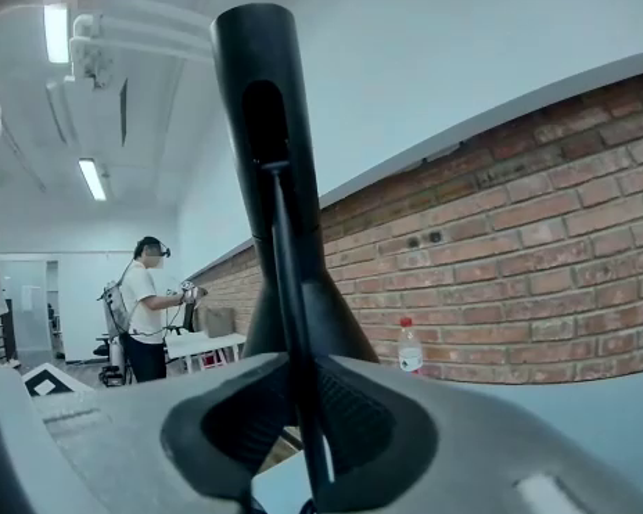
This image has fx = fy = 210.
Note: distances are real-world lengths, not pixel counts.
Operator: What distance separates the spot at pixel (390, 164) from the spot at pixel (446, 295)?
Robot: 418mm
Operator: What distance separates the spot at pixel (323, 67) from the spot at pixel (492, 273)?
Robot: 941mm
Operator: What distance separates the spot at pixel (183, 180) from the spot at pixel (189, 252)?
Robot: 1276mm
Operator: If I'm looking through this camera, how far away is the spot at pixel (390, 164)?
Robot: 572mm
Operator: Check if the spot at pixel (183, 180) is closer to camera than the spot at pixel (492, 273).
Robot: no
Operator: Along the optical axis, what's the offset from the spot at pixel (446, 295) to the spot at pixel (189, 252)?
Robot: 1996mm
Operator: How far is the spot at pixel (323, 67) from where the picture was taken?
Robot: 673mm
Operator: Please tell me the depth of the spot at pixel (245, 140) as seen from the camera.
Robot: 98mm
